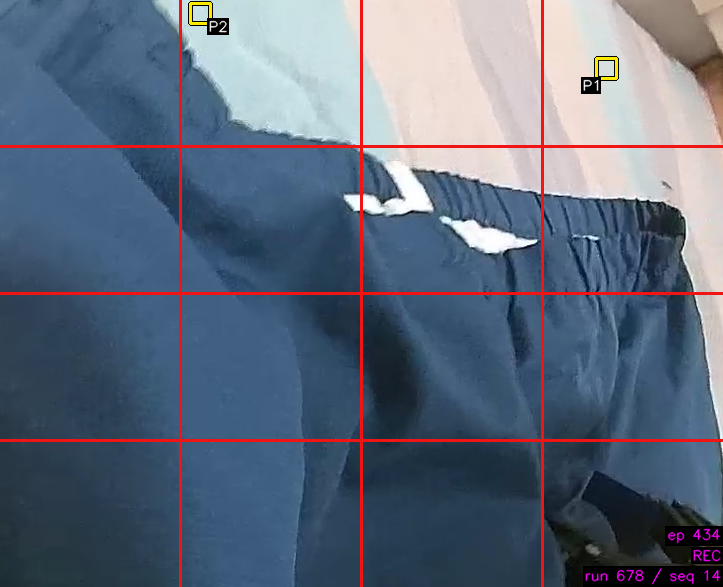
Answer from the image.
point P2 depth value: 28.0 cm
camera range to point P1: 77.8 cm
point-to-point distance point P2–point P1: 68.2 cm
